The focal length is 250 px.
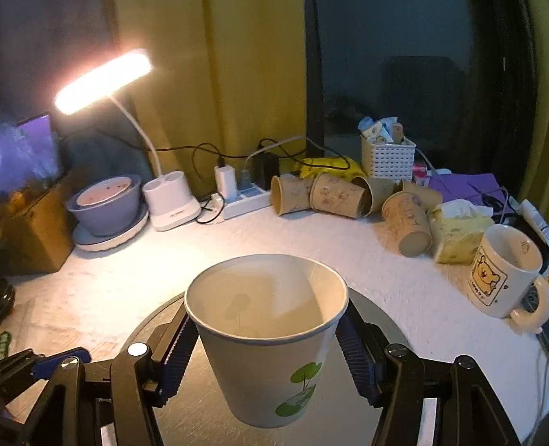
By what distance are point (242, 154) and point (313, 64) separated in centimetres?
25.6

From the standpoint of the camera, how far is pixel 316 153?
0.542m

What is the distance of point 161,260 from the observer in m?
0.367

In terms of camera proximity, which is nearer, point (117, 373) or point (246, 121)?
point (117, 373)

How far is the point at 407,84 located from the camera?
1.992 feet

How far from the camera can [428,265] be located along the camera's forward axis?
31.2cm

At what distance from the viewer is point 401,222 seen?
1.068 feet

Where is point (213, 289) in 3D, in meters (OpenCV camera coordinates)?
(-0.030, 0.032, 0.118)

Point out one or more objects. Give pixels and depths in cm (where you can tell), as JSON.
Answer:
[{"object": "tissue box", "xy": [458, 228], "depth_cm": 29.0}, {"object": "bear mug", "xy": [503, 276]}, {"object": "white paper cup", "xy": [270, 334]}, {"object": "power strip", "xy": [245, 206], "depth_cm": 47.2}, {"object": "plate", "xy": [121, 239], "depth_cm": 39.2}, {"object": "lit desk lamp", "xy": [106, 76], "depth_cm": 23.8}]

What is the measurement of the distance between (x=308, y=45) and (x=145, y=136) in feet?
1.235

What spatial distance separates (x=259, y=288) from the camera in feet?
0.424

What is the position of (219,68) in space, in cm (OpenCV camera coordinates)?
(-9.5, -27.6, 38.0)

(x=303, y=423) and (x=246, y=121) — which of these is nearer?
(x=303, y=423)

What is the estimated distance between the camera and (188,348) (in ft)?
0.288

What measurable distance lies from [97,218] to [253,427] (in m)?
0.404

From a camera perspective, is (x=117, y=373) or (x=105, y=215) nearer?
(x=117, y=373)

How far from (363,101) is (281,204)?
0.381 m

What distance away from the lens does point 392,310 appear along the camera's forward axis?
0.257 metres
